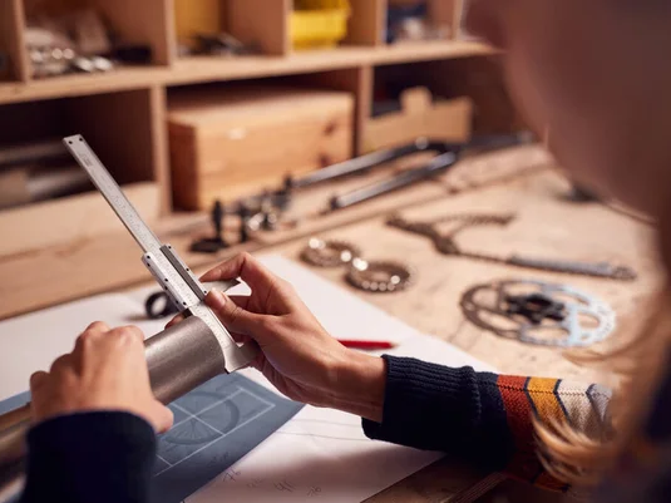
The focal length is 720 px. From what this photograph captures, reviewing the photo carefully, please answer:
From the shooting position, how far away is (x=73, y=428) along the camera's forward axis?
1.59 ft

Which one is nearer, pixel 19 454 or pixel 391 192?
pixel 19 454

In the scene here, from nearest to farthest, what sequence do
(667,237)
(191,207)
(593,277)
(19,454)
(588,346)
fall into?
(667,237) < (19,454) < (588,346) < (593,277) < (191,207)

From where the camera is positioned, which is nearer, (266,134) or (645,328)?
(645,328)

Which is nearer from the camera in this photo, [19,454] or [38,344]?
[19,454]

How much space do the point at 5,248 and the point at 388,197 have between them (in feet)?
2.17

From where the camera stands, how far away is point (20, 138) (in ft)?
4.40

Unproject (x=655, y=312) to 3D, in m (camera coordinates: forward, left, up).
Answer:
(0.43, -0.19, -0.04)

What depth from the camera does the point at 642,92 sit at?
1.25 ft

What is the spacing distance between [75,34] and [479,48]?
38.7 inches

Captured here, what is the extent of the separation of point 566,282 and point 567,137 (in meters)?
0.63

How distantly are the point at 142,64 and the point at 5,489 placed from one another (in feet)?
2.70

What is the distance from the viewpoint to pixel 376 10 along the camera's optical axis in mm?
1515

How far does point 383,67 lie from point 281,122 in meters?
0.70

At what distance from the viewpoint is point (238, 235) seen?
3.76ft

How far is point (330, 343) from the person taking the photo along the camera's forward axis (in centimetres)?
70

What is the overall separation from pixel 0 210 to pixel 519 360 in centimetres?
76

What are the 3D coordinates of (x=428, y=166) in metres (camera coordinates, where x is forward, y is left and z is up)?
(1.47, -0.19, 0.17)

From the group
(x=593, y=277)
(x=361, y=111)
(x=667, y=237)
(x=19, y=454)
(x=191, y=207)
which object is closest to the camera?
(x=667, y=237)

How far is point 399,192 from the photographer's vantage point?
1.39 meters

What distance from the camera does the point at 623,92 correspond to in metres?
0.39

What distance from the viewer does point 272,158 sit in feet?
4.44

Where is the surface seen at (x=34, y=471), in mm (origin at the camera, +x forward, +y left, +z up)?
(478, 199, -145)
